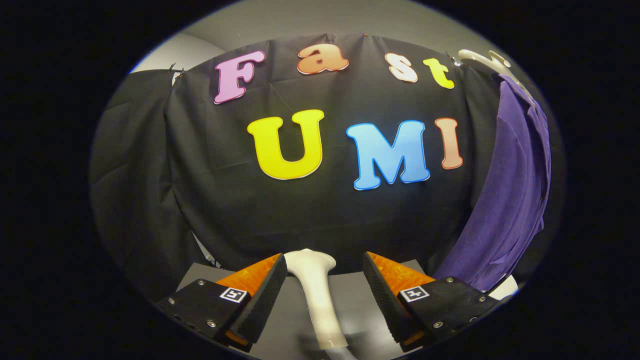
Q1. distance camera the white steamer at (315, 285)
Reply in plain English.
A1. Relative to the camera, the white steamer at (315, 285) sits at a depth of 0.211 m.

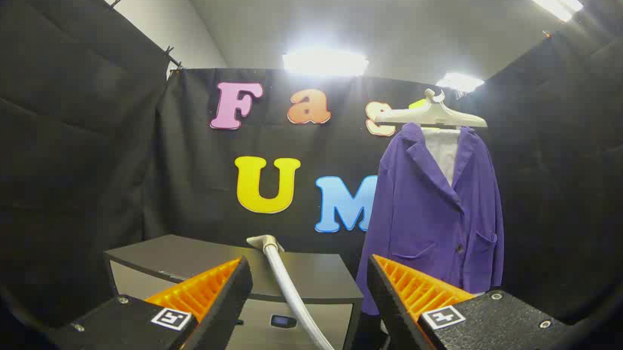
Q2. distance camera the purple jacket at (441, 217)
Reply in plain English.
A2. Relative to the camera, the purple jacket at (441, 217) sits at a depth of 0.585 m.

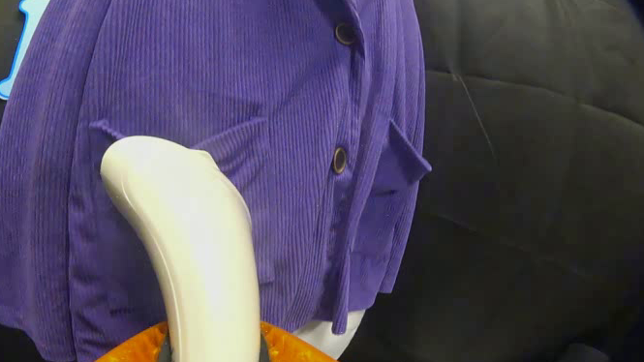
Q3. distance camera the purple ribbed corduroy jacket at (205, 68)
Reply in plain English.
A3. Relative to the camera, the purple ribbed corduroy jacket at (205, 68) sits at a depth of 0.183 m.

